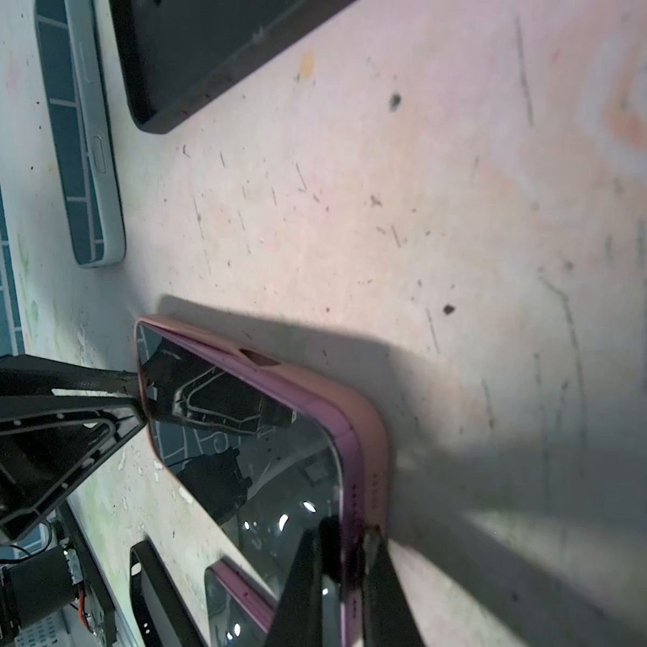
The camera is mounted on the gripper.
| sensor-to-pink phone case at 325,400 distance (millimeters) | 94 |
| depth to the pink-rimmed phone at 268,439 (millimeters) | 113 |
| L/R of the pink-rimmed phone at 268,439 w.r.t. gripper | left |
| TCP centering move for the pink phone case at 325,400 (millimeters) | left: 1 and up: 32 |
